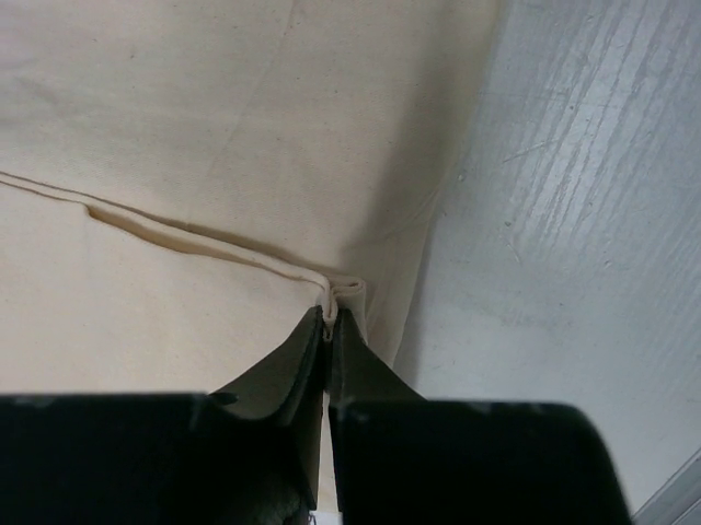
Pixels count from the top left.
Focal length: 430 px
(1) Verify: the spot at (662, 441) has smaller depth from the camera than the spot at (393, 95). Format: JSON
Solution: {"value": false}
(2) In this picture, how far from the camera is the spot at (112, 362)? Answer in m. Format: JSON
Solution: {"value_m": 0.249}
(3) distance from camera to the spot at (275, 154)? Answer in m. Format: JSON
Solution: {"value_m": 0.172}
(4) Please tell me the depth of the spot at (242, 20) as seen from the camera. Answer in m. Format: JSON
Solution: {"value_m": 0.152}
